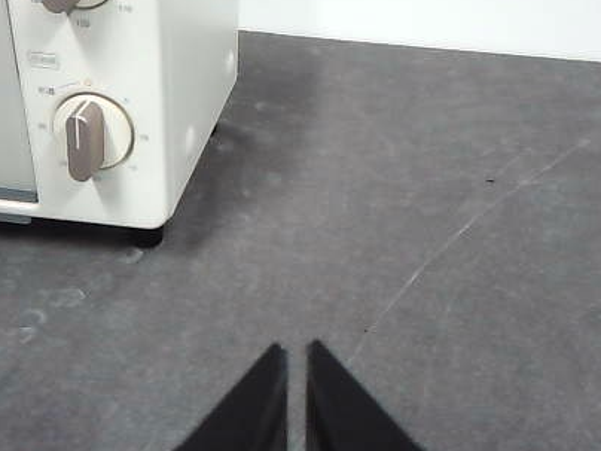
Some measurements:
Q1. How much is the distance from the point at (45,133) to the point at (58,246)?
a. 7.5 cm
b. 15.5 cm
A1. a

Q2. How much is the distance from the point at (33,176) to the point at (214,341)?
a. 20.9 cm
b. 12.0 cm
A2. b

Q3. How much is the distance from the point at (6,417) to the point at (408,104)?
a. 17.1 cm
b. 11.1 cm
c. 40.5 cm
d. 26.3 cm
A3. c

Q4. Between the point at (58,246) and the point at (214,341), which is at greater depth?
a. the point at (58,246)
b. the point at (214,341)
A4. a

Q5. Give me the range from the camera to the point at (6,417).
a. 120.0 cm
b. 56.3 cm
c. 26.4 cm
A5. c

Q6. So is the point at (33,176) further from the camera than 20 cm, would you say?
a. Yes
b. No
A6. a

